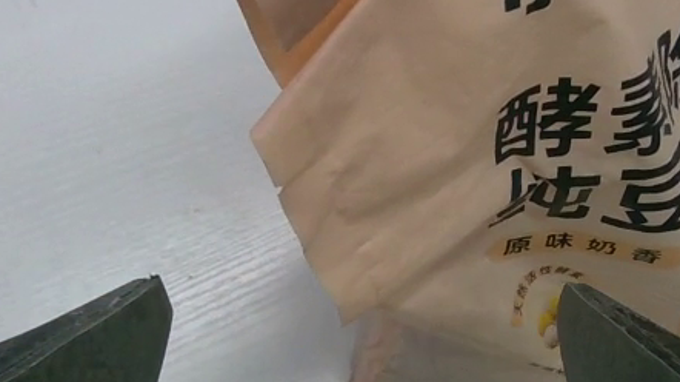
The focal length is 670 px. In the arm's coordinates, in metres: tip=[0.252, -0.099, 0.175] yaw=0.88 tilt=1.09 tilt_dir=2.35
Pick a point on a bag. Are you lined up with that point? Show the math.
Bag: at (546, 31)
Spot straight below the gripper: (364, 291)
Error right in the image: about 0.029 m
Error up in the image: about 0.046 m
Image right, in the arm's axes = (cos(yaw), sin(yaw)) = (cos(0.88), sin(0.88)) = (0.637, 0.771)
Image up, in the arm's axes = (-sin(yaw), cos(yaw)) = (-0.771, 0.637)
Move = error right * image right + error up * image up = 0.029 * (0.637, 0.771) + 0.046 * (-0.771, 0.637) = (-0.017, 0.052) m
New position = tip + move = (0.252, -0.099) + (-0.017, 0.052) = (0.235, -0.047) m
Distance to move = sqrt((-0.017)^2 + 0.052^2) = 0.055 m
Lined up (within 0.02 m)? 0.055 >= 0.02, so no
